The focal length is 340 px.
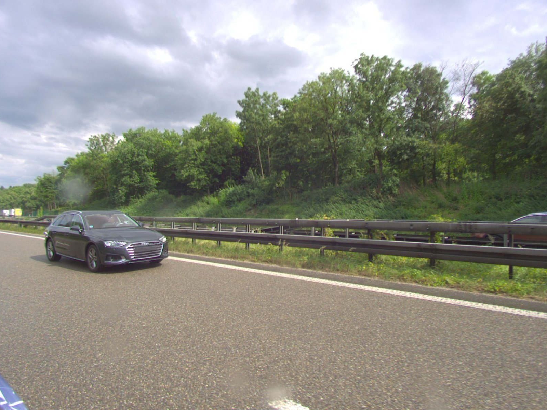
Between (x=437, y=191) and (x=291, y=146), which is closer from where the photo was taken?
(x=437, y=191)

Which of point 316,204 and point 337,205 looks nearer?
point 337,205

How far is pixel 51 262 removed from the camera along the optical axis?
30.7 feet

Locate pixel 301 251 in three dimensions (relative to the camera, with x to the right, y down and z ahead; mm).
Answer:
(748, 1253, 9465)

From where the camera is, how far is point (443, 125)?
1485 inches

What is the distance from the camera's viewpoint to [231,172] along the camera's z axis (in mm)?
57429

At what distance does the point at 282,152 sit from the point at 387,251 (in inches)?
1500

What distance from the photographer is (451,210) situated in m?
30.7

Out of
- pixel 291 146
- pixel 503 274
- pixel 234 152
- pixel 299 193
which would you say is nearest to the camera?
pixel 503 274

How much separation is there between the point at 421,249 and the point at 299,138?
34.8 metres

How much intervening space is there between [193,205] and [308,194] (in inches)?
829

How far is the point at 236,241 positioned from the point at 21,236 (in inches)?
660

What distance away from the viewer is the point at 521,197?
92.9ft

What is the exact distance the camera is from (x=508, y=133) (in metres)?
33.4

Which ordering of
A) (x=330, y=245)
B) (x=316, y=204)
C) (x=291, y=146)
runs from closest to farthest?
(x=330, y=245), (x=316, y=204), (x=291, y=146)

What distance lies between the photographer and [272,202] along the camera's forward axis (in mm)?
45010

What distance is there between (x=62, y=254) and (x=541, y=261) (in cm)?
1053

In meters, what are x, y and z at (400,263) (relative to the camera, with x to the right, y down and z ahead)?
(2.81, 1.26, 7.73)

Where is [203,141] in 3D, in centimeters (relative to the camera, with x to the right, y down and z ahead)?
(-1138, -1002, 5521)

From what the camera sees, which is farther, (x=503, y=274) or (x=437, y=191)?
(x=437, y=191)

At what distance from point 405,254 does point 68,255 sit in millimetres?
8261

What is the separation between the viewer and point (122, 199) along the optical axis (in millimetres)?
65008

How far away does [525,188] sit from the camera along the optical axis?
1125 inches
